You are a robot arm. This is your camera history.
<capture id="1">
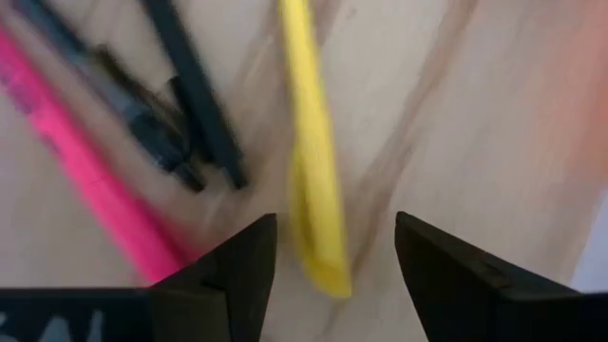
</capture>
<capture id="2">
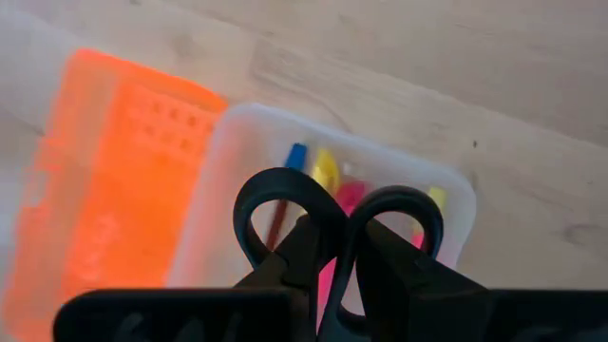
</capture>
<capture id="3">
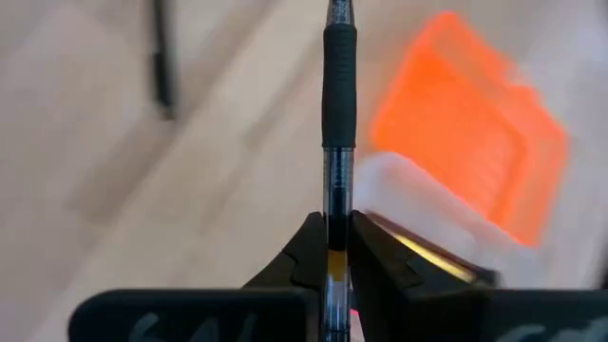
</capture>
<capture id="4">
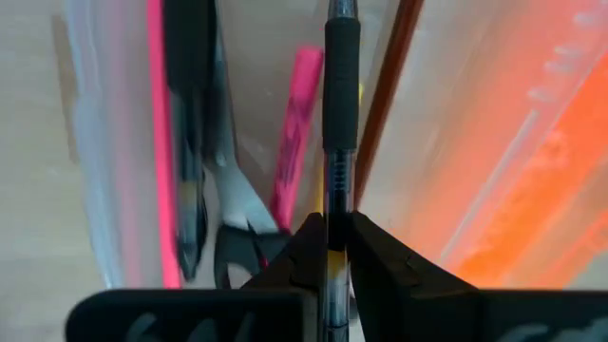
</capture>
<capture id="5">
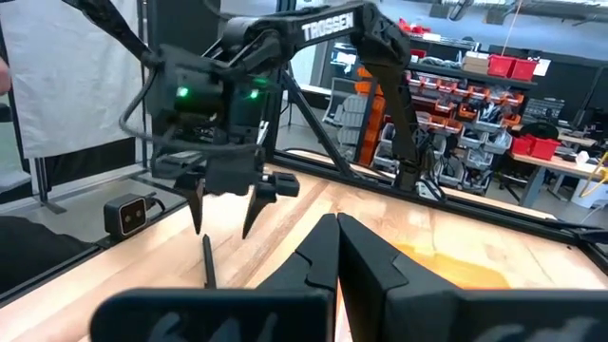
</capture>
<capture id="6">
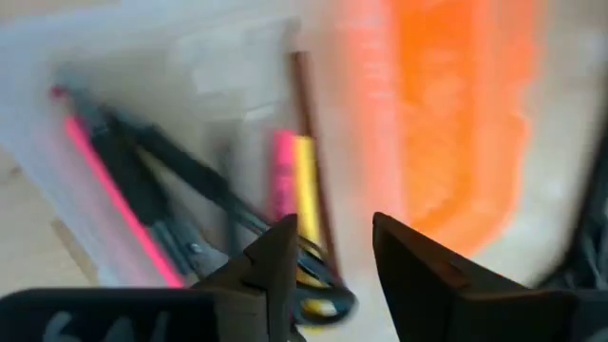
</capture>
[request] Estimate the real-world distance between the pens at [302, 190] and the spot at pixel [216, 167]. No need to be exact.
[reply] Somewhere around 5 cm.
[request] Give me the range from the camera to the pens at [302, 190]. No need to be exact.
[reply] Around 17 cm.
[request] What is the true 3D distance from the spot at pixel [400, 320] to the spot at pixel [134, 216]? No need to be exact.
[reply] approx 11 cm
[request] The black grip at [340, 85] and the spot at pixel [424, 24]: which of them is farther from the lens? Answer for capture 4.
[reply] Farther: the spot at pixel [424, 24]
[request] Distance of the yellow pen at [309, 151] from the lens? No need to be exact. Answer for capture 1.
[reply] The camera is 10 cm from the yellow pen at [309, 151].
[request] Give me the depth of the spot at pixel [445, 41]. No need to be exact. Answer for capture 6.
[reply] Somewhere near 20 cm.
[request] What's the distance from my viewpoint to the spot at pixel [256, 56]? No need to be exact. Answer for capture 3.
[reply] Its depth is about 21 cm.
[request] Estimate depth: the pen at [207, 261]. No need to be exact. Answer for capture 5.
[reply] Depth: 40 cm.
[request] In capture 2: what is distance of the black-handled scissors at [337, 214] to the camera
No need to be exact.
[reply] The depth is 9 cm.
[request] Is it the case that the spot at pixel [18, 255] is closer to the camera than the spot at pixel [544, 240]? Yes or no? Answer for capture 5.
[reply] Yes.
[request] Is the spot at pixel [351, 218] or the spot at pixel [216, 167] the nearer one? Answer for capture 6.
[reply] The spot at pixel [216, 167] is closer.
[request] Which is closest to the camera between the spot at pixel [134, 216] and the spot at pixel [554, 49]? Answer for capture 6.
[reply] Looks like the spot at pixel [134, 216].
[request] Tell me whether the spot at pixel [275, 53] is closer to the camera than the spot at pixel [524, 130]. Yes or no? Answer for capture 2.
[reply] No.
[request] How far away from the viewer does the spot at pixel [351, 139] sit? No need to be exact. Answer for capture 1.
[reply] Maybe 11 cm.
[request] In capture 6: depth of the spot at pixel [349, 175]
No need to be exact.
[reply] The depth is 19 cm.
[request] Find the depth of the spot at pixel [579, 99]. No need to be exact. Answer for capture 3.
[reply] I'd say 38 cm.
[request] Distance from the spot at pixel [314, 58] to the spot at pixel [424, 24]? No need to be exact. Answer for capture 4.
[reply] Approximately 5 cm.
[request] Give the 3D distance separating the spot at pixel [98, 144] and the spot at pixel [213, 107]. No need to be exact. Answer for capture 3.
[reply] Roughly 7 cm.
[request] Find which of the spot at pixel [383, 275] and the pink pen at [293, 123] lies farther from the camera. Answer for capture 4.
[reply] The pink pen at [293, 123] sits farther back.
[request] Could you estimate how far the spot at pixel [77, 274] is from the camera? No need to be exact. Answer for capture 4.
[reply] Estimated at 13 cm.
